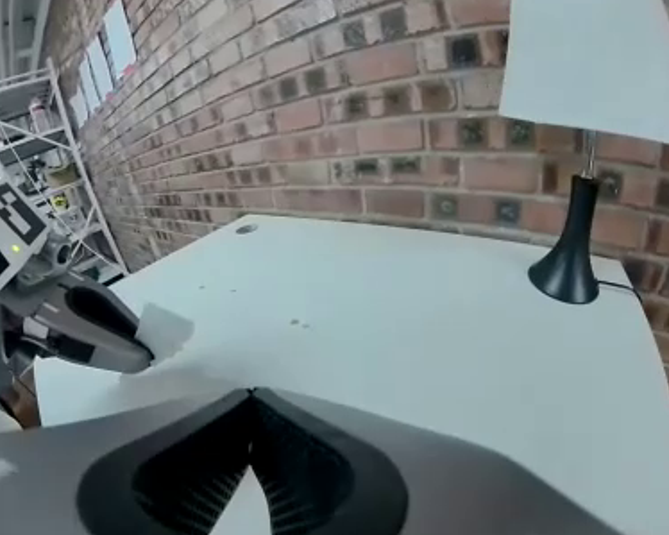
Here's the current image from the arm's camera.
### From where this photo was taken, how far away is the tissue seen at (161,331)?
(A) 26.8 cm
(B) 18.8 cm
B

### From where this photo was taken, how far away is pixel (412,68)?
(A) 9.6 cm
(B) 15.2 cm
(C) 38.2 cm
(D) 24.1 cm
C

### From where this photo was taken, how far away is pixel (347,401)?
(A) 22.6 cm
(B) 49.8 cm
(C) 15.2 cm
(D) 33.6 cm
A

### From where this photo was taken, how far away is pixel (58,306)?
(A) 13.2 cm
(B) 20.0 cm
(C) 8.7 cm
A

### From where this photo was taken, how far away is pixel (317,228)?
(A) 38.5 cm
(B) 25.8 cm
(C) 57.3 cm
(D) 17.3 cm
C

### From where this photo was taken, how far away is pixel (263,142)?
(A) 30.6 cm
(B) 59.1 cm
B

